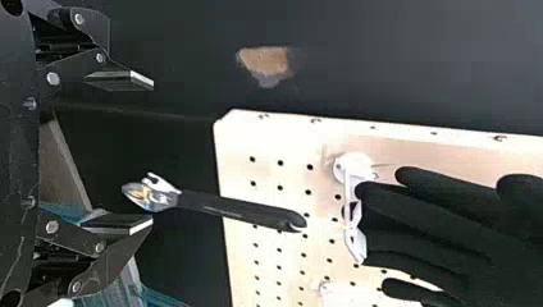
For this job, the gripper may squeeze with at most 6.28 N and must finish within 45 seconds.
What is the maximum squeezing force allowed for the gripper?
The gripper may squeeze with at most 6.28 N.
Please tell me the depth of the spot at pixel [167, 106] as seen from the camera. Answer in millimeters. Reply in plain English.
The camera is separated from the spot at pixel [167, 106] by 348 millimeters.
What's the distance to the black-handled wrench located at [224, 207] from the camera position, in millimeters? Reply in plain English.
In this image, the depth of the black-handled wrench located at [224, 207] is roughly 199 millimeters.
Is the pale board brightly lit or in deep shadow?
Brightly lit
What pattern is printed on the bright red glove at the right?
The glove is plain black, not red.
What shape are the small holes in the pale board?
Round
